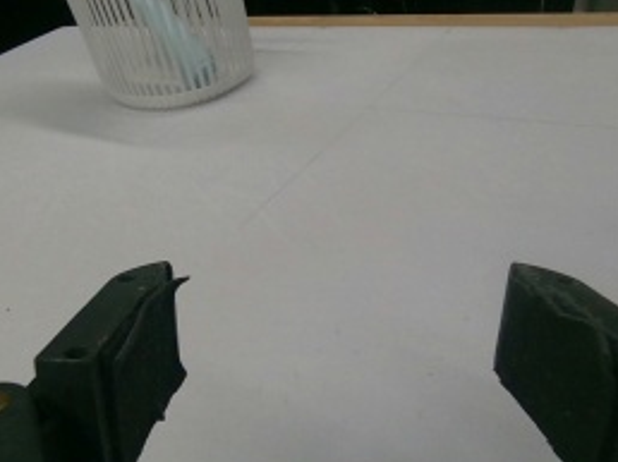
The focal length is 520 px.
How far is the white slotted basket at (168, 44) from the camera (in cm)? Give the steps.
Actual size ~ 11.8 cm
Edge pixels: (89, 52), (252, 52)
Size in pixels = 252 - 89 = 163 px
Distance from the camera = focal length * actual size / size in pixels = 520 * 11.8 / 163 = 37.6 cm
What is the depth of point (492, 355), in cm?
17.1
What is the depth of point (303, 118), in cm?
32.9
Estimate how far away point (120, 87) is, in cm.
38.3
